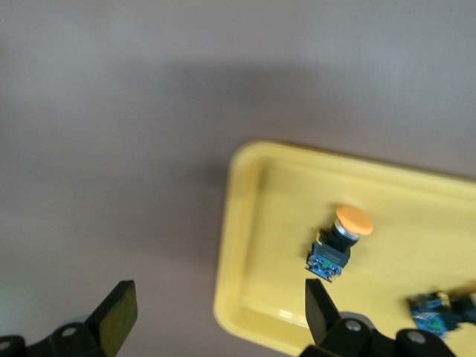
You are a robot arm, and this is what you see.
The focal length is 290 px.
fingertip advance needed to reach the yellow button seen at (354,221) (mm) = 126
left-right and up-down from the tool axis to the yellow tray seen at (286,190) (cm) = right 6 and up 3
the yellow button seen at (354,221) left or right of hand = right
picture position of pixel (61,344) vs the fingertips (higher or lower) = lower
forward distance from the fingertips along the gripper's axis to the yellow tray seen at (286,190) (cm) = 16
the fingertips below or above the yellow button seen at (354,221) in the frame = below
